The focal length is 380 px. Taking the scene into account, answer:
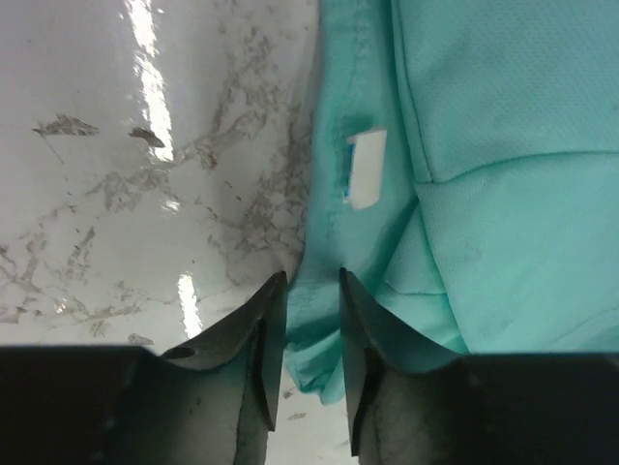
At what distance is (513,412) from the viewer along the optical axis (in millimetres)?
30

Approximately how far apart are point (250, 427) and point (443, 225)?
3.73 inches

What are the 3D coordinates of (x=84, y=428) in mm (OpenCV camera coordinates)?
(-18, 15, 30)

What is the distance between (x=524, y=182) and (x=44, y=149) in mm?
152

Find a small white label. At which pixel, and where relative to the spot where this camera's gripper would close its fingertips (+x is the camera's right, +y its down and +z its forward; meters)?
(366,170), offset (0.018, -0.039, -0.028)

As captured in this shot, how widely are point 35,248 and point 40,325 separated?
0.038 m

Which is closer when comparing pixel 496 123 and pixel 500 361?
pixel 500 361

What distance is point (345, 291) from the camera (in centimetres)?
12.5

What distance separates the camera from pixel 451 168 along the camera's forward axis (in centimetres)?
12.3

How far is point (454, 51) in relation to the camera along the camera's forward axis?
0.104 m

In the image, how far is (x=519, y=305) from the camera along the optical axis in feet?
0.560

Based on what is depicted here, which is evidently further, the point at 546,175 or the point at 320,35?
the point at 546,175

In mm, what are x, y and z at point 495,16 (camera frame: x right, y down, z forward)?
(48, -58, 100)

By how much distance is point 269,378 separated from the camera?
0.304 ft

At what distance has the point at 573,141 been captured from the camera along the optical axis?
0.410ft

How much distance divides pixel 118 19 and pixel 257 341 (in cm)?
8.4

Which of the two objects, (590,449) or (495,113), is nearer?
(590,449)

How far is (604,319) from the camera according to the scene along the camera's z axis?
0.666 ft
